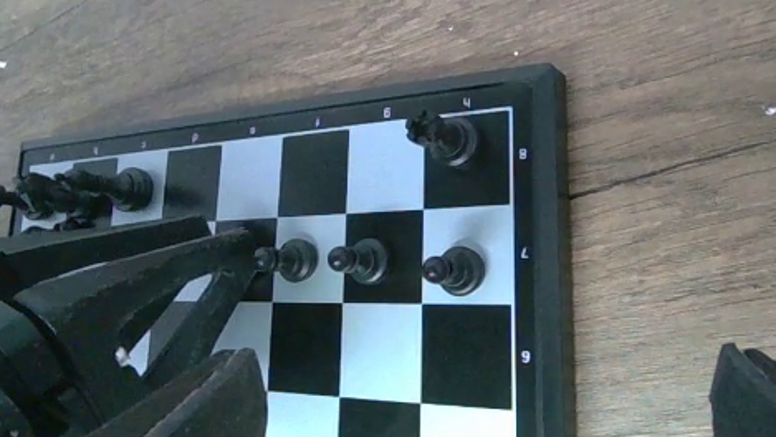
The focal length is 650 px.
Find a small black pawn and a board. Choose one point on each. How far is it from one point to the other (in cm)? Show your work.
Small black pawn: pixel (455, 272), depth ≈ 20.1 cm
Board: pixel (422, 404), depth ≈ 20.8 cm
Gap across the image ≈ 4.6 cm
Depth gap = 20.8 - 20.1 = 0.7 cm
Total distance = sqrt(gap across the image^2 + depth gap^2) = sqrt(4.6^2 + 0.7^2) = 4.7 cm
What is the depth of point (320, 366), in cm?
22.6
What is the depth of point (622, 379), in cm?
20.0
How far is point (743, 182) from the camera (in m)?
0.197
